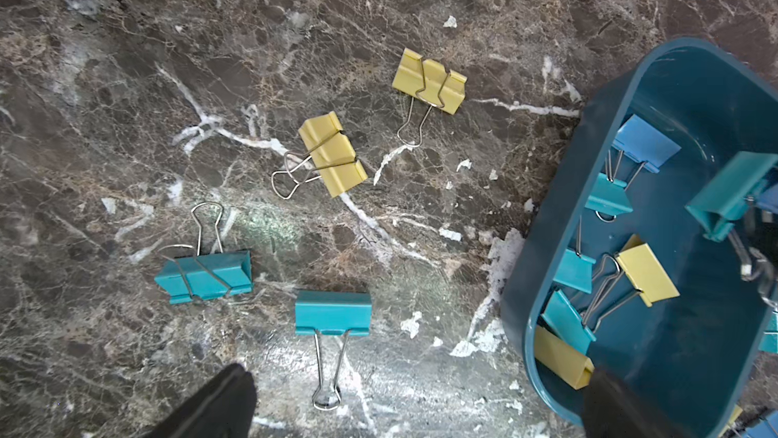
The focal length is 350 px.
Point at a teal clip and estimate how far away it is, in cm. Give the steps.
Pixel: (330, 313)
Edges: (327, 410), (334, 292)
Size in the image = sqrt((334 - 327)**2 + (410 - 292)**2) = 118 px
Real size ~ 8.3 cm
Depth = focal length * real size / size in the image = 350 * 8.3 / 118 = 24.6 cm
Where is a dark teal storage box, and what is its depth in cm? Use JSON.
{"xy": [679, 349], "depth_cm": 26.0}
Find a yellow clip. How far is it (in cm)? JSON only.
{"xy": [569, 364], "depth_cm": 23.2}
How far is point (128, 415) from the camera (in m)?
0.225
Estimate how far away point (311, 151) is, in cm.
21.9
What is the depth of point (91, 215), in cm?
22.0
